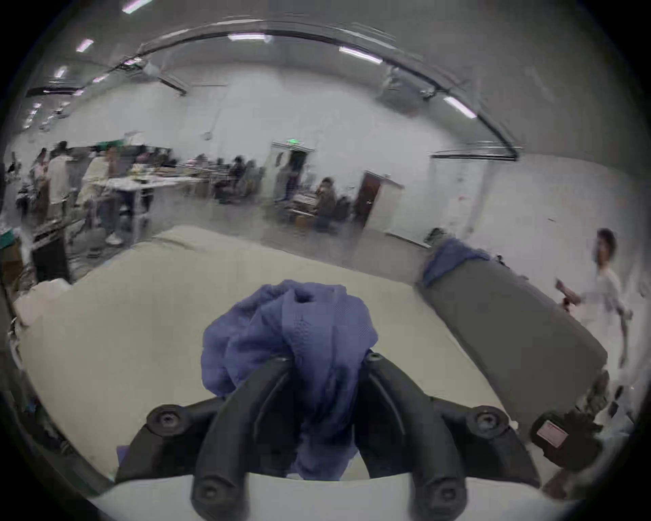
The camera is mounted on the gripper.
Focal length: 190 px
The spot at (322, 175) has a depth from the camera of 6.6 m.
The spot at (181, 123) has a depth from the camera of 5.1 m.
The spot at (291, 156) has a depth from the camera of 6.2 m.
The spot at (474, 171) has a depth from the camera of 5.8 m.
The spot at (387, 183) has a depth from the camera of 6.8 m.
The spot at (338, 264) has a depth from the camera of 3.0 m.
